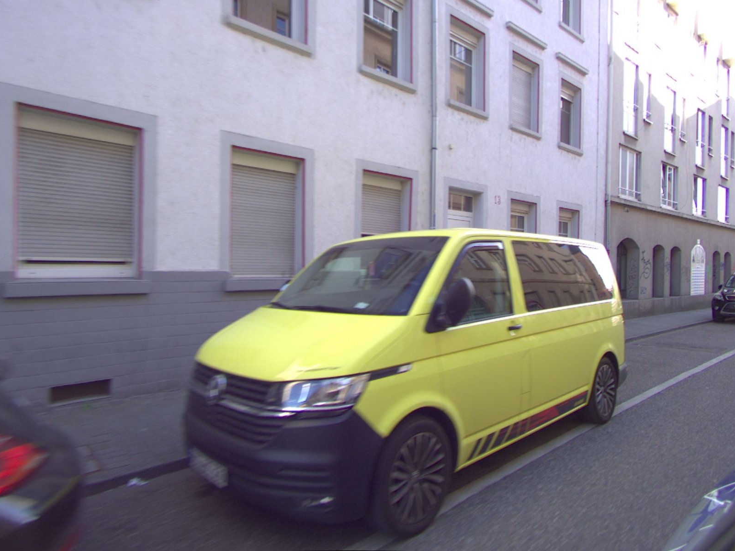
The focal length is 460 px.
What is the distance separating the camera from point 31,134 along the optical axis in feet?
14.5

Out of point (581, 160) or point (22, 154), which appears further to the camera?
point (581, 160)

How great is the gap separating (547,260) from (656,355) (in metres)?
6.10

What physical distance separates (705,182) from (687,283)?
175 inches

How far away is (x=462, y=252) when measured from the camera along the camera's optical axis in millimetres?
3273

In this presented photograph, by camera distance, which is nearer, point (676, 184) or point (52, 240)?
point (52, 240)

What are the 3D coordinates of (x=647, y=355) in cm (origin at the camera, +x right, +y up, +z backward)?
(509, -139, -848)

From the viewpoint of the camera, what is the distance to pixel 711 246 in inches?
768

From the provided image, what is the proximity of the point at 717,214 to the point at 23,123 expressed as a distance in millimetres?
23840

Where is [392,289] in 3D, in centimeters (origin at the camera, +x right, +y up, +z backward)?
(17, -9, -315)

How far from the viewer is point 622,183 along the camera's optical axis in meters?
13.8

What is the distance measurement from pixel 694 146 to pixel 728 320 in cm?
688

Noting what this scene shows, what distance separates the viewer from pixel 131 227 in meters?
5.04

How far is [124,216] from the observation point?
5002mm

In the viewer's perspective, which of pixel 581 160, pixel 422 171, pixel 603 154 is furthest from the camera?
pixel 603 154

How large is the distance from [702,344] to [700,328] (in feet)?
10.3

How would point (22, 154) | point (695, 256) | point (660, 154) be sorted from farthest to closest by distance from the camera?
point (695, 256) → point (660, 154) → point (22, 154)

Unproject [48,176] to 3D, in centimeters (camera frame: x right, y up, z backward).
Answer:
(-323, 97, -450)

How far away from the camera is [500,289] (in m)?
3.73

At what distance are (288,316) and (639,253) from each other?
15189 millimetres

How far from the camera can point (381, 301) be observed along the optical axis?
9.75ft

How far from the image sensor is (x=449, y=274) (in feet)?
10.2

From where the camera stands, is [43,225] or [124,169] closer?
[43,225]
